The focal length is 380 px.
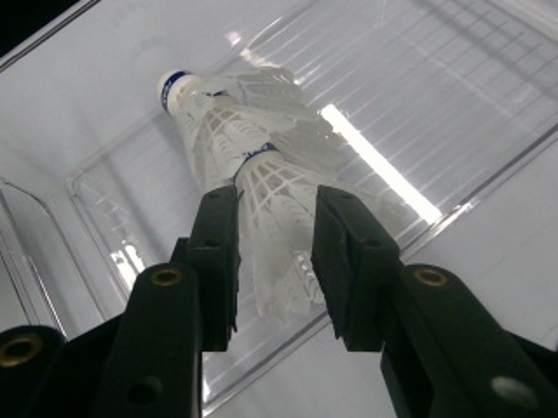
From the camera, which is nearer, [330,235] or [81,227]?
[330,235]

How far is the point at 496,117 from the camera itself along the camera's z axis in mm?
191

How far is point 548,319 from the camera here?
0.528 feet

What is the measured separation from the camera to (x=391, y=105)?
0.20 metres

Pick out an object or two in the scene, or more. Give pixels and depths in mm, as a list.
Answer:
- shuttlecocks (253, 175): 128 mm

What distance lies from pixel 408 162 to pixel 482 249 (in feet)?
0.17

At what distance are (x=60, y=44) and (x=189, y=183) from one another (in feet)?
0.53

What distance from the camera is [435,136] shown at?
7.55 inches

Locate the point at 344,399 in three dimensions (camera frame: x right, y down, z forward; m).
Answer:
(0.027, 0.080, 0.160)

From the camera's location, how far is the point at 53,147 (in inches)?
8.88

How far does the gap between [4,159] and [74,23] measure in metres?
0.11

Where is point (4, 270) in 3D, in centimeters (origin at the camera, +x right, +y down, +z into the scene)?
(-15.8, 3.6, 20.4)

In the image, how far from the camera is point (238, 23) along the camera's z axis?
23.5cm

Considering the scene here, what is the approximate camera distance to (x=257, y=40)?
22.7 cm

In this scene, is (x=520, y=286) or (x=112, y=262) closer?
(x=520, y=286)

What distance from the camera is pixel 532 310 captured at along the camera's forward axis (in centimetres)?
16.3
